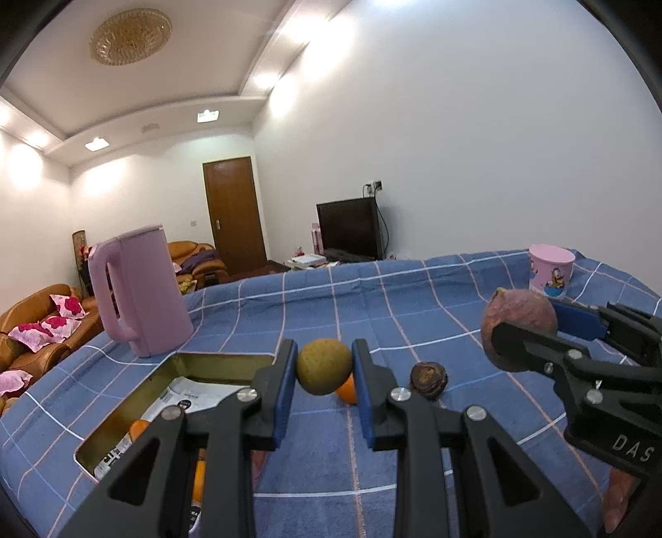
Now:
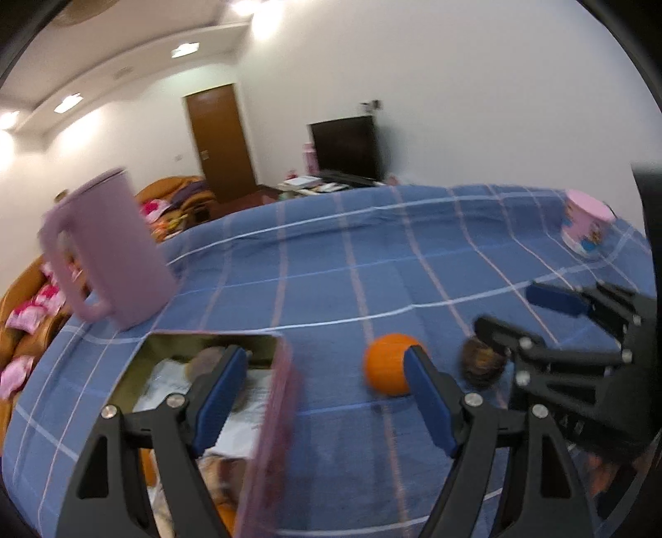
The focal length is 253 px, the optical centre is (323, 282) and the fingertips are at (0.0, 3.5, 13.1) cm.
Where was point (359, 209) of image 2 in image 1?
[346, 280]
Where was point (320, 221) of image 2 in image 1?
[314, 289]
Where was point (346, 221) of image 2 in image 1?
[335, 289]
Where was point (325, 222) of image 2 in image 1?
[319, 290]
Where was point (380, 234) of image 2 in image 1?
[361, 300]
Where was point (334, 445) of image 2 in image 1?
[305, 436]
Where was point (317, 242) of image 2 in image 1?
[311, 305]
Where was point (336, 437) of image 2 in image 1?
[307, 431]
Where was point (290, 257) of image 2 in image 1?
[289, 315]
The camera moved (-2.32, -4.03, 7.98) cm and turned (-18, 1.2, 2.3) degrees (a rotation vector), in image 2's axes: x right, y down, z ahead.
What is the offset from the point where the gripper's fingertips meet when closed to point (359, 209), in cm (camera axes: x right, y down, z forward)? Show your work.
Same point in image 1: (346, 280)
Lens distortion: too large to triangulate
Estimated depth ≈ 35.2 cm
Right of the camera ≈ 5.1 cm
Down from the camera ≈ -10.6 cm
From the fingertips = (right, down, depth) − fingertips = (5.1, -10.6, 35.2) − (0.0, 3.5, 13.1) = (5.1, -14.1, 22.1) cm
Between the fingers? no
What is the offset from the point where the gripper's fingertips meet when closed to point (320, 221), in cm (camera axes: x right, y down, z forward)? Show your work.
Same point in image 1: (314, 289)
Lens distortion: small
Without the rotation = (314, 289) rotated by (18, -1.2, -2.3) degrees = (307, 208)
Parallax in x = 307 − 320 = -13 px
Pixels from centre = 307 − 323 = -16 px
Depth = (focal length × move right − pixels from centre × move ahead) / parallax = (253 × (-2.32) − (-16) × 7.98) / (-13) = (-586.96 − (-127.68)) / (-13) = -459.28 / (-13) = 35.3 cm
Right of the camera ≈ -0.5 cm
Down from the camera ≈ -8.8 cm
From the fingertips = (right, down, depth) − fingertips = (-0.5, -8.8, 35.3) − (0.0, 3.5, 13.1) = (-0.5, -12.3, 22.2) cm
Between the fingers? no
